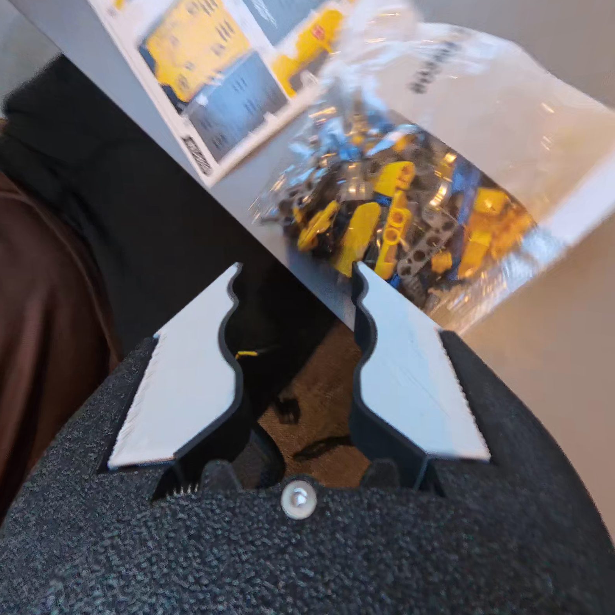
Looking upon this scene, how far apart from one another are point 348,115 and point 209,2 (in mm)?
107

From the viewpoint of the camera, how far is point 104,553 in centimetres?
4.6

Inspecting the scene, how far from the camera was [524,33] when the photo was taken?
0.14 meters

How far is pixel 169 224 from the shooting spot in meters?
0.29

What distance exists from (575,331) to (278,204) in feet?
0.51

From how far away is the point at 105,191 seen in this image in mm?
307

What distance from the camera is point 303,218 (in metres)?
0.15

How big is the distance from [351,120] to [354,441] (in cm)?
13.9

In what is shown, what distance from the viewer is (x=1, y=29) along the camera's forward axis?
1008mm

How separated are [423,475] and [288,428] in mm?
935

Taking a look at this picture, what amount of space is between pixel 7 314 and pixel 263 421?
78.9 centimetres

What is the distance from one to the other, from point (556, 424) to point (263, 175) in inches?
7.65

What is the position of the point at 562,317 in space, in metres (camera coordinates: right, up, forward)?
(0.118, -0.004, 0.149)

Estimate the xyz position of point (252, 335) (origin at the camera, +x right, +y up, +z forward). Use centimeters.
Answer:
(-5.4, -2.5, 30.2)

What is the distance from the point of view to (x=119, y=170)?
30.8 centimetres

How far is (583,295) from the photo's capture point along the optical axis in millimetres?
146

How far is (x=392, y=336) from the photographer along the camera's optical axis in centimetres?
9.4

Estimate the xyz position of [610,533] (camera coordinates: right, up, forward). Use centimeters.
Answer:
(14.1, -10.5, 15.3)
